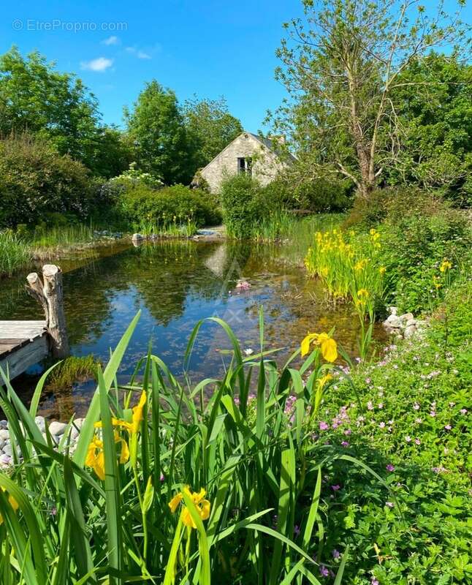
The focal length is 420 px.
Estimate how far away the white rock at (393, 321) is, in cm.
571.3
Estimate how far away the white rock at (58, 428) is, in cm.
339.1
